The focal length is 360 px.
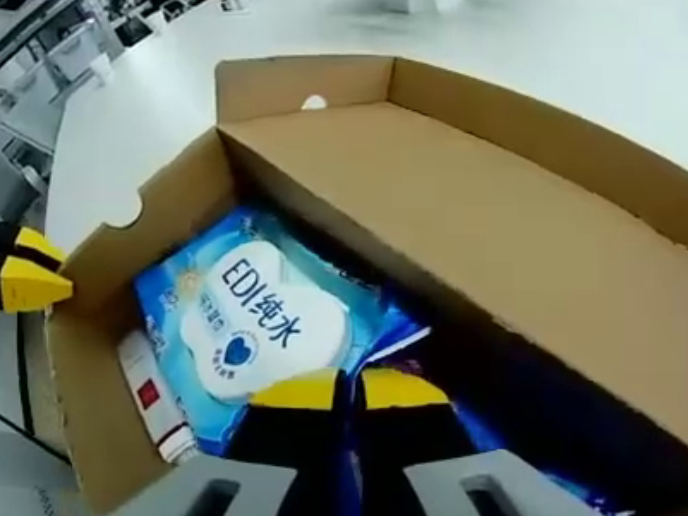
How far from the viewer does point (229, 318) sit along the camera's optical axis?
0.546 feet

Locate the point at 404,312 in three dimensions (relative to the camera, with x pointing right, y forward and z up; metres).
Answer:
(0.022, 0.131, -0.020)

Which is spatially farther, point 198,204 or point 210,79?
point 210,79

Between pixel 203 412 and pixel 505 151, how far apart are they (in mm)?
226

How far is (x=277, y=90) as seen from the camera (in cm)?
21.0

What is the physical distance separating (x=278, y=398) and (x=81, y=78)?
2.160 meters

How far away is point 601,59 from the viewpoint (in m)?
0.267

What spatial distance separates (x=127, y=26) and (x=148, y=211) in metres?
5.397

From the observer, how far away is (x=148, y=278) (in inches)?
7.95

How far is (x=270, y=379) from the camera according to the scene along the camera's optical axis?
14.2cm

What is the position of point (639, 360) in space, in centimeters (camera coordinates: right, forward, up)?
(8.4, 7.6, -3.4)

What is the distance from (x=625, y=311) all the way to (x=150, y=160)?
18.49 inches

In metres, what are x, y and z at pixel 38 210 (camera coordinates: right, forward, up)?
(-1.380, 1.193, 0.157)

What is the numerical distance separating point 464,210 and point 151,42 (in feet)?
4.208

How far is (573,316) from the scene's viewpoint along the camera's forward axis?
0.092 metres

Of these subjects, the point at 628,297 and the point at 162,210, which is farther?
the point at 162,210

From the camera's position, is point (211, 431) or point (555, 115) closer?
point (211, 431)

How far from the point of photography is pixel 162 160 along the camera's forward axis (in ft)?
1.254

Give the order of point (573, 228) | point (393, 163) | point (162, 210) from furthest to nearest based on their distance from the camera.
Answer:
point (162, 210) → point (393, 163) → point (573, 228)

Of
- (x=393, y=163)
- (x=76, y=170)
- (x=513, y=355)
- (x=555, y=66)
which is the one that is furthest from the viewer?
(x=76, y=170)

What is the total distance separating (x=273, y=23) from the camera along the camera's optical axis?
57.4cm

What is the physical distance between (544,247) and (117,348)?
0.244 m

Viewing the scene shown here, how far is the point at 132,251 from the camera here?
0.637 ft
